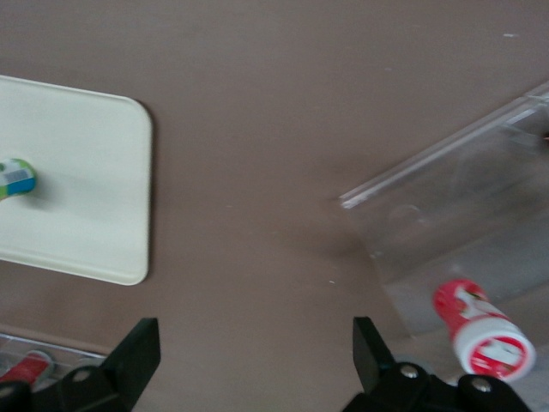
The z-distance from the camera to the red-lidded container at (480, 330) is 26.8 cm.
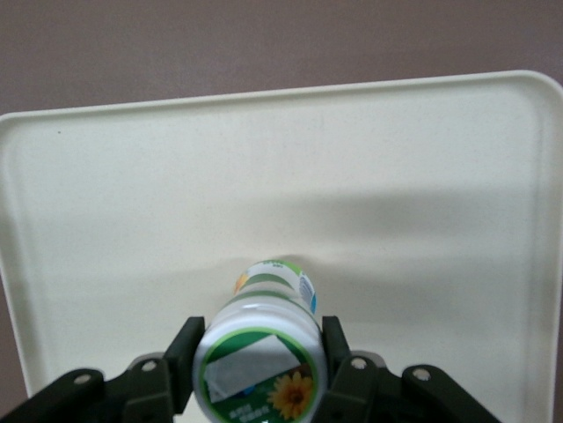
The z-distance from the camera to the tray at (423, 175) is 22.4 cm.
